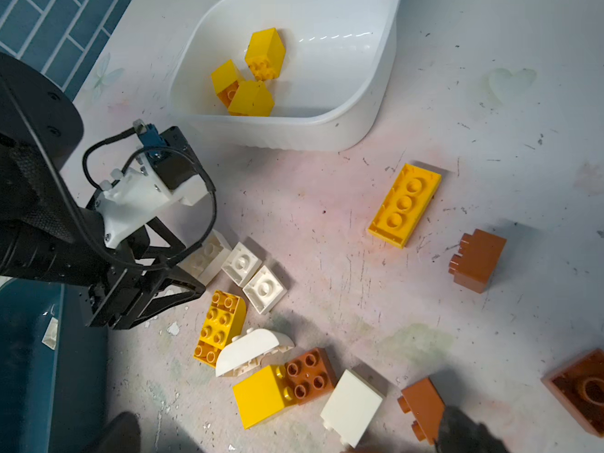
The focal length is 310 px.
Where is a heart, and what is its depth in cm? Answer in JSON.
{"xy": [509, 85], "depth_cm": 26.4}
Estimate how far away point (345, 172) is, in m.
0.307
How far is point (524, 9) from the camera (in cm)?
27.9
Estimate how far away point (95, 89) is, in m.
0.600
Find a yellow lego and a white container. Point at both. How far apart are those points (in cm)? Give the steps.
Yellow lego: at (411, 192), depth ≈ 25.9 cm
White container: at (332, 10), depth ≈ 33.4 cm
Gap across the image ≈ 20.3 cm
Depth gap = 33.4 − 25.9 = 7.5 cm
Total distance = √(gap across the image² + depth gap²) = √(20.3² + 7.5²) = 21.6 cm
